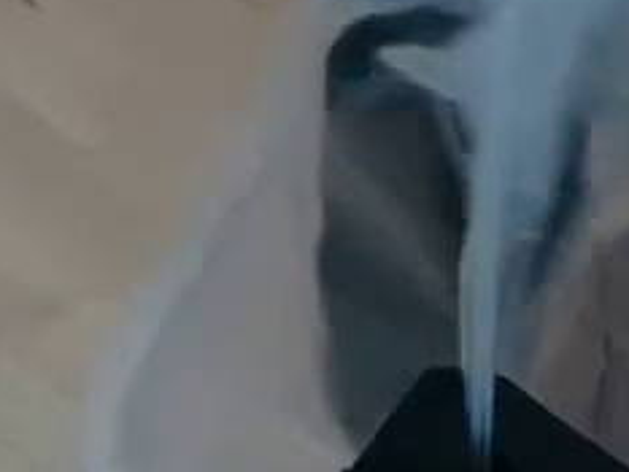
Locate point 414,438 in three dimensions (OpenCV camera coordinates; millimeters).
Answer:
(10, 19, 83)

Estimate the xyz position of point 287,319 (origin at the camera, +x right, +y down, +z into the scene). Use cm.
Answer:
(-1.0, 3.3, 34.4)

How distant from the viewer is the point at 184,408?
1.126ft

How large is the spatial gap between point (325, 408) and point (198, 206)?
9.5 centimetres

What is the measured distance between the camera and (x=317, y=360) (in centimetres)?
33.8

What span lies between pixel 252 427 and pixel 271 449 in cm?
1.1

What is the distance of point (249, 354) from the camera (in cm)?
34.4

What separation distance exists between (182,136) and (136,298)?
0.223ft

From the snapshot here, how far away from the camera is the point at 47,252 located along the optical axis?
1.187 feet

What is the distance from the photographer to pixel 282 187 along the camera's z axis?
1.160ft

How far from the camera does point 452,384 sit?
0.10 m

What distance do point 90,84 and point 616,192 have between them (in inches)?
8.60

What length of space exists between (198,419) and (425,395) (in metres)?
0.26

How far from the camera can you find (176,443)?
341mm

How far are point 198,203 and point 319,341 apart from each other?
7.4cm

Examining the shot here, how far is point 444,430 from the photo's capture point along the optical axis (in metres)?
0.09

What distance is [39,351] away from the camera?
35.5cm

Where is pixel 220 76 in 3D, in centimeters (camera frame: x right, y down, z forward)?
(-3.8, -6.5, 36.5)
